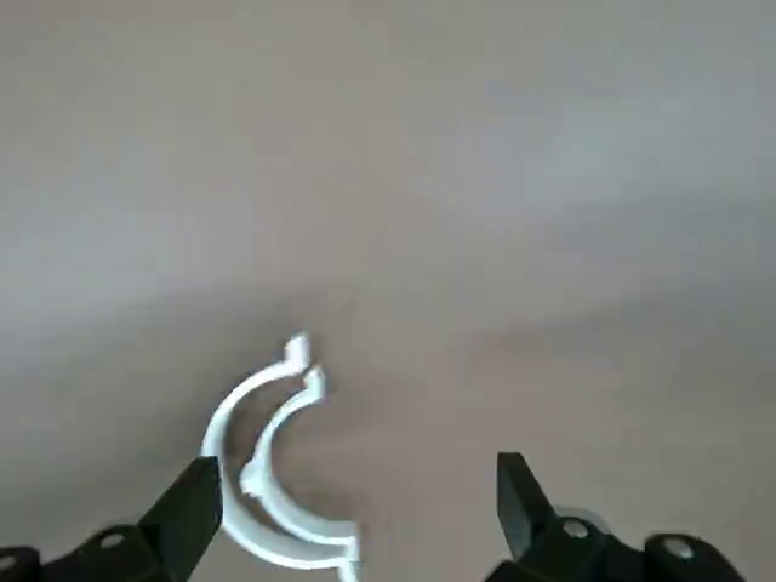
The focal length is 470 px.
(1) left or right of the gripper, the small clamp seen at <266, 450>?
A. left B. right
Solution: A.
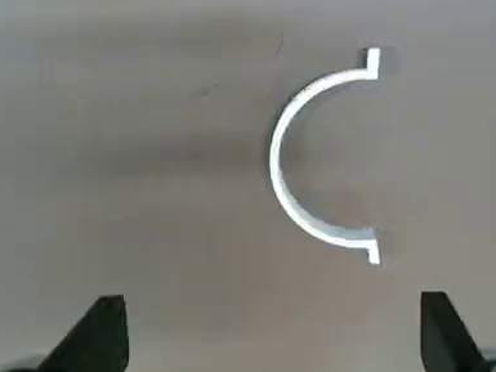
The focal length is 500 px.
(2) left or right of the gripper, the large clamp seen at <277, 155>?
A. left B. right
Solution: A.
